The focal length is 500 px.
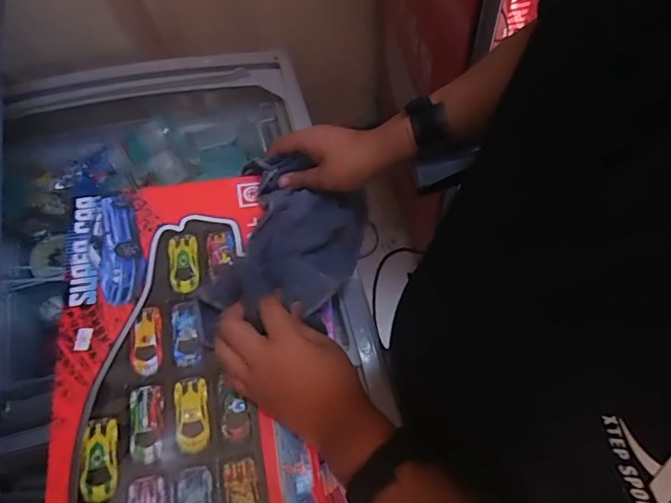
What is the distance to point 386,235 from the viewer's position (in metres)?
0.678

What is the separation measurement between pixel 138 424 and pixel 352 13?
159.9 centimetres

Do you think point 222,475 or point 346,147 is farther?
point 346,147

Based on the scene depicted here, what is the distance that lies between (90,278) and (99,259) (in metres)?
0.023

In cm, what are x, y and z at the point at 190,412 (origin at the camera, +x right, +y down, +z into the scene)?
(-13.8, 15.3, 48.9)

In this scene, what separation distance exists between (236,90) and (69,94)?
28.1 cm

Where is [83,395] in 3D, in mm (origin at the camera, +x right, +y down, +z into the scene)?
(-233, 133, 477)

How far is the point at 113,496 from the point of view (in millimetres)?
448

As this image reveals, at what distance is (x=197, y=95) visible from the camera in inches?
35.29

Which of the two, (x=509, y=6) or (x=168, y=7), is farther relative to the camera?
(x=168, y=7)

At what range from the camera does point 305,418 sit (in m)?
0.435

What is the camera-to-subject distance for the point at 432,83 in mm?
945

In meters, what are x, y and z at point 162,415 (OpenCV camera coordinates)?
(-0.163, 0.155, 0.485)

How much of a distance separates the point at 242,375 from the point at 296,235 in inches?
6.53

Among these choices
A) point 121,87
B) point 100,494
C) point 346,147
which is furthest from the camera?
point 121,87

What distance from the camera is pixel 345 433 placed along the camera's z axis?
42.6 cm

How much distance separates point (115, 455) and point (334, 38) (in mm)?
1614

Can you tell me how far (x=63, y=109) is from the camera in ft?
2.827

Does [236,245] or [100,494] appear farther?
[236,245]

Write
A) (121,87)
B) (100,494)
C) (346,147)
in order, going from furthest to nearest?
1. (121,87)
2. (346,147)
3. (100,494)

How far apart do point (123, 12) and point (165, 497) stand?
49.16 inches

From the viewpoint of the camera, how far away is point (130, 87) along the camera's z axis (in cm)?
86.8

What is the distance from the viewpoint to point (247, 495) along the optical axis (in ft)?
1.478
